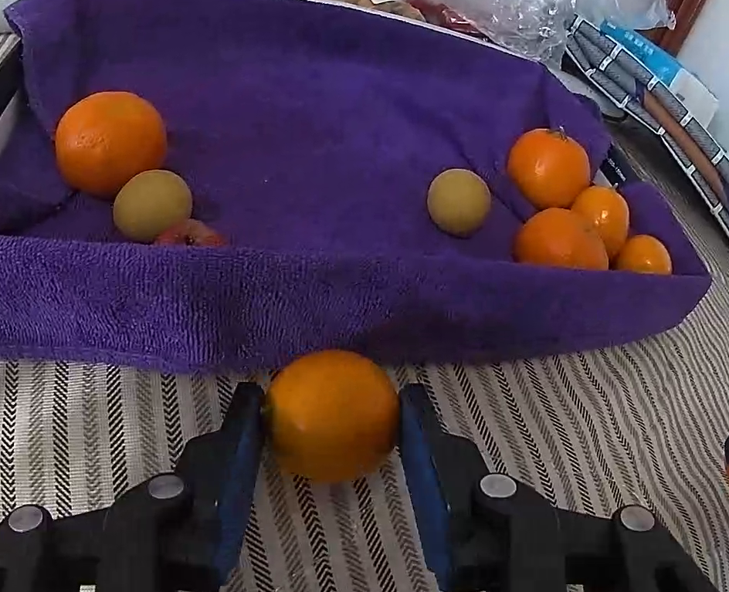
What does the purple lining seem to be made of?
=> It seems to be made of soft terry cloth, like a towel.
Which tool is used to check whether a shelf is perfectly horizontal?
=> A spirit level
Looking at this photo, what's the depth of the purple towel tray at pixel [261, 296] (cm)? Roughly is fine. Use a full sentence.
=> The camera is separated from the purple towel tray at pixel [261, 296] by 12 cm.
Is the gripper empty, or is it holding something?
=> Holding something
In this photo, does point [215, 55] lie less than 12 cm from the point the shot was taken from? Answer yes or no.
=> no
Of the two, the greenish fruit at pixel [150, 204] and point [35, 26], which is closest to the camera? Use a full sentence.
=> The nearer to the camera, of the greenish fruit at pixel [150, 204] and point [35, 26], is the greenish fruit at pixel [150, 204].
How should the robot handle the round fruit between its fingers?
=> Grip it gently but firmly so that it neither slips nor gets bruised.
